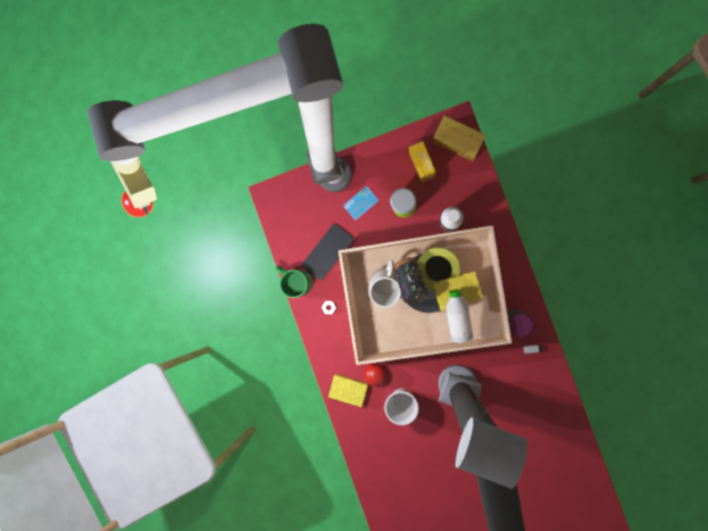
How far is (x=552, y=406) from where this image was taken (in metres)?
1.468

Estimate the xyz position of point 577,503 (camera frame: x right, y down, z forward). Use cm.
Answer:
(60.7, 64.4, 145.9)

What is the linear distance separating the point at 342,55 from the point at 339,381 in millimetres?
1370

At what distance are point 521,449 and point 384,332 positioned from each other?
0.743 metres

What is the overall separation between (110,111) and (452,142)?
0.847 metres

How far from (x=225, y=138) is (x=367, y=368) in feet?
4.164

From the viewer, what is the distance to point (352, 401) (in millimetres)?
1507

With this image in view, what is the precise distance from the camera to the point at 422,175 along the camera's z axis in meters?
1.419

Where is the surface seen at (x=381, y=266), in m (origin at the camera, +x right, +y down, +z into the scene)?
(0.077, 0.003, 1.526)

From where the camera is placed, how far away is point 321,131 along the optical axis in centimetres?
99.2

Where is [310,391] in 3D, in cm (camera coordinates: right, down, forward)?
(-17.6, 51.7, 223.0)

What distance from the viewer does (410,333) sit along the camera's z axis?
59.64 inches

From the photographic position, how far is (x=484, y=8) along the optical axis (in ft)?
7.020

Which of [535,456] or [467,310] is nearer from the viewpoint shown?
[467,310]

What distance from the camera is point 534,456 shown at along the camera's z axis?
1.474 meters

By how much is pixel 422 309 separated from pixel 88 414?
1.210 metres

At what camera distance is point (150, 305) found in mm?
2320

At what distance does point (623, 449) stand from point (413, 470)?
1042 millimetres

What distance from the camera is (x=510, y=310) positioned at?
1.463 meters
